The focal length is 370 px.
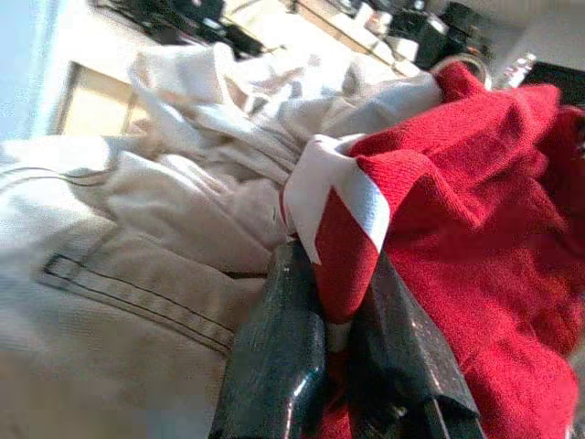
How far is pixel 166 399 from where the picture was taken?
111 millimetres

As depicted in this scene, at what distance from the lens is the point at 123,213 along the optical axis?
0.15 meters

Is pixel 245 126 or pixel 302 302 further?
pixel 245 126

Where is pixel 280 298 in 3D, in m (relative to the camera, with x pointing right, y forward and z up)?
(-0.002, 0.062, -0.013)

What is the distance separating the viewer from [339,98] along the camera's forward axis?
0.23 metres

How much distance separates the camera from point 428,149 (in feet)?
0.29

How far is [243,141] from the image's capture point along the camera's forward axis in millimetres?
203

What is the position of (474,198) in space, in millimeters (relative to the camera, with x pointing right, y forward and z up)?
(53, 109, 6)

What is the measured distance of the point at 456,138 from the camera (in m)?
0.10

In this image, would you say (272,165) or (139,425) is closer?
(139,425)

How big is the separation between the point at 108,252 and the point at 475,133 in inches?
4.92

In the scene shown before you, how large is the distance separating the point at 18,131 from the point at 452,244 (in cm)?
22.2

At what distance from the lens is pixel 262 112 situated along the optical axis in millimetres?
223

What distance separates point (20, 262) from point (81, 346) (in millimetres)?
35

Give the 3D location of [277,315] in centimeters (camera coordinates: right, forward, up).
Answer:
(-0.3, 6.0, -1.6)

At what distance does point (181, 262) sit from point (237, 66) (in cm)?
14.3

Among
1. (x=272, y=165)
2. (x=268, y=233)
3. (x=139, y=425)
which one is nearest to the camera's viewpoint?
(x=139, y=425)

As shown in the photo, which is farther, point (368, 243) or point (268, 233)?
point (268, 233)

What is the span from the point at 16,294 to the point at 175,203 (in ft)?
0.20

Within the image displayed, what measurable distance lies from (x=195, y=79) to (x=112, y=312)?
135 millimetres

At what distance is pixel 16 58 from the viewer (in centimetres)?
18.2

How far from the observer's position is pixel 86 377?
0.354ft

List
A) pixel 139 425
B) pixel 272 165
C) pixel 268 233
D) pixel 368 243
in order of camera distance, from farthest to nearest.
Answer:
1. pixel 272 165
2. pixel 268 233
3. pixel 139 425
4. pixel 368 243
